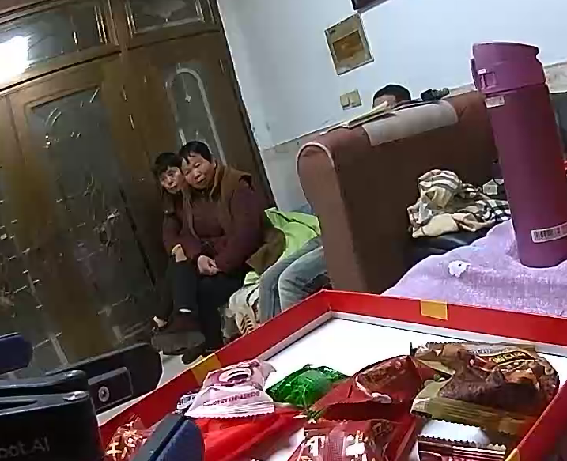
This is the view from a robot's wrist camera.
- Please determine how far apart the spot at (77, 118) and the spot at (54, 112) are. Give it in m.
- Close to 0.17 metres.
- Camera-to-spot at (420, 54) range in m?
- 2.29 metres.
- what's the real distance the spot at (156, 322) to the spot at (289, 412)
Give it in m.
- roughly 2.77 metres
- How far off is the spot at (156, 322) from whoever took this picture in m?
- About 2.90 metres.
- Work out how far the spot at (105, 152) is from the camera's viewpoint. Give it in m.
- Around 3.14 metres.
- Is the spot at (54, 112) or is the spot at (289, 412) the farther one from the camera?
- The spot at (54, 112), it's more distant.
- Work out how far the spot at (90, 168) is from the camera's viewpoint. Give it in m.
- Roughly 3.08 metres.
